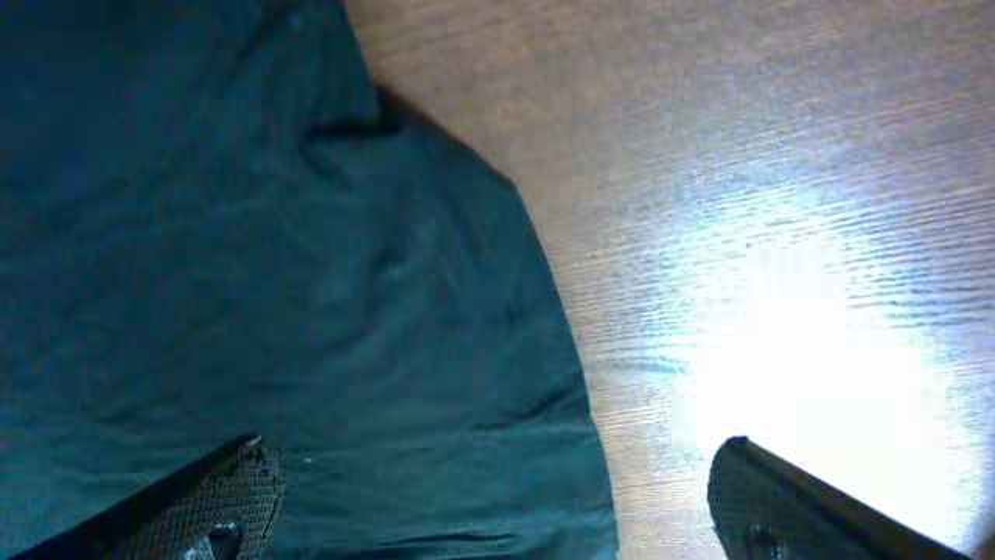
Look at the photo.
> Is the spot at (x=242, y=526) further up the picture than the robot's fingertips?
No.
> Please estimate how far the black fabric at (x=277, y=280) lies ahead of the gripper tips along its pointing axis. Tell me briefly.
About 0.146 metres.
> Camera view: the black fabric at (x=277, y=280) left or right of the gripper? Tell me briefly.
That's left.
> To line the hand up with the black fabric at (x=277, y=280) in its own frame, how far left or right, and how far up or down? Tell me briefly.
The gripper should go 0.104 metres left and 0.030 metres down.
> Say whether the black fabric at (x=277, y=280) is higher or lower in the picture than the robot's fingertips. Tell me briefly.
The black fabric at (x=277, y=280) is higher in the picture.
